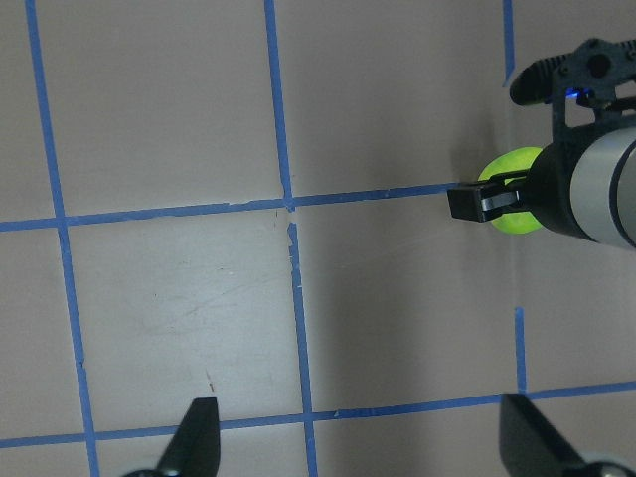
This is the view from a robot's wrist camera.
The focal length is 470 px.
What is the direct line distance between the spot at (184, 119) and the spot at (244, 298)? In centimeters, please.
19 centimeters.
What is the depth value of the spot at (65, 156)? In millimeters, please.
462 millimeters.
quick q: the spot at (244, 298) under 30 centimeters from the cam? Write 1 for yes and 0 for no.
0
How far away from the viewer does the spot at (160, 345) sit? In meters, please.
0.50 meters.
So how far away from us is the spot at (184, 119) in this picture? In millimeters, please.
460 millimeters.
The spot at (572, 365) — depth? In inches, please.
21 inches.
